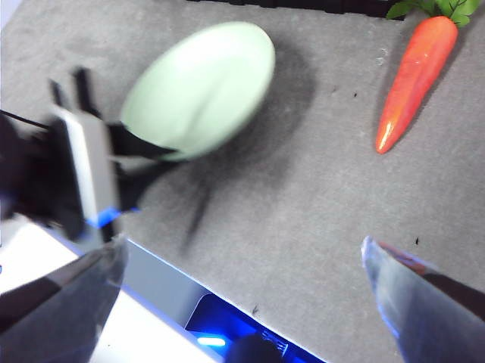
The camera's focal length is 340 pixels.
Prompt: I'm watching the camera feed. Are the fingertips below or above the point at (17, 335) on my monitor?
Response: In the frame, the fingertips are above the point at (17, 335).

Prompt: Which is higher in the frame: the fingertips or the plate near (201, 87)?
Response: In the frame, the plate near (201, 87) appears higher than the fingertips.

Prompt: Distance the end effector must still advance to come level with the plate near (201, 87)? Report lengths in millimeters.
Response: About 323 millimeters, forward only.

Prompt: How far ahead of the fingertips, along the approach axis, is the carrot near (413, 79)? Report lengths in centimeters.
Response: Around 21.5 centimeters to go.

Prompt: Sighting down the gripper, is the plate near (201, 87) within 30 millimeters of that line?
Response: Nope

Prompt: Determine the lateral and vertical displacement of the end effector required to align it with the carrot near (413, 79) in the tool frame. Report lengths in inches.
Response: The gripper should go 6.0 inches right and 1.8 inches up.

